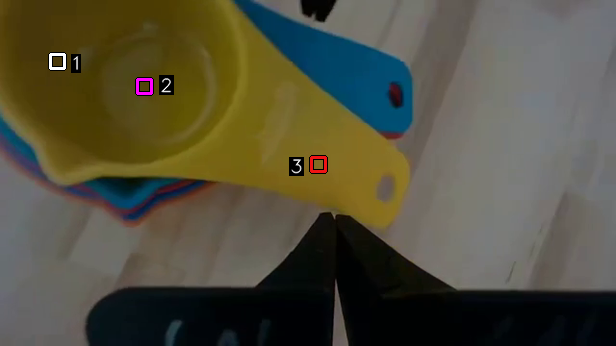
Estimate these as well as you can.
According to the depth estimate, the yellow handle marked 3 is 9.5 cm from the camera.
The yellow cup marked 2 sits 9.5 cm from the camera.
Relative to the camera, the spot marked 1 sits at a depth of 8.3 cm.
